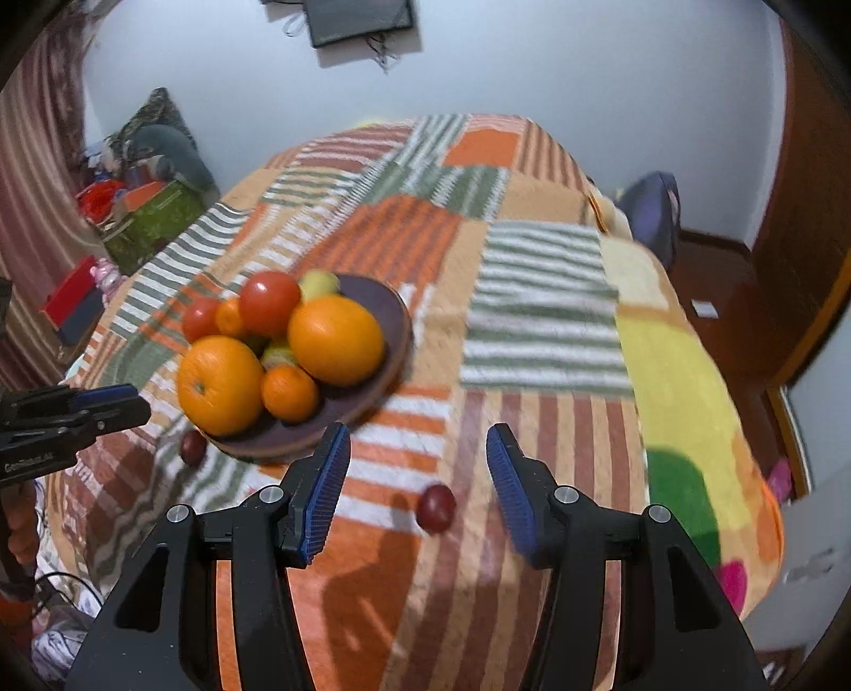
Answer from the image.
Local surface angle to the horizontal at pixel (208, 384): 37 degrees
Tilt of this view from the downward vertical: 42 degrees
